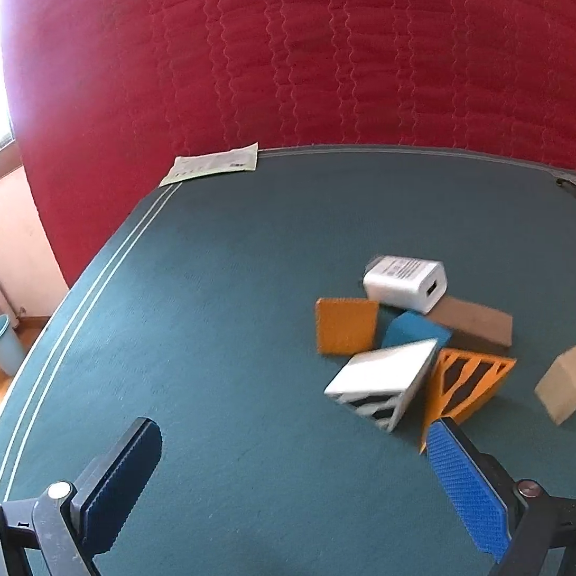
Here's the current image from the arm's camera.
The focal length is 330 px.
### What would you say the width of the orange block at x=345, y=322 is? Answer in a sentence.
To grasp the orange block at x=345, y=322, the gripper must open about 0.030 meters.

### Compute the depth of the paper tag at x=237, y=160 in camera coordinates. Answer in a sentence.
Measured from the camera, the paper tag at x=237, y=160 is 0.438 meters away.

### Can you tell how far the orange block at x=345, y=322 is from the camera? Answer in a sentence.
From where the picture was taken, the orange block at x=345, y=322 is about 0.164 meters away.

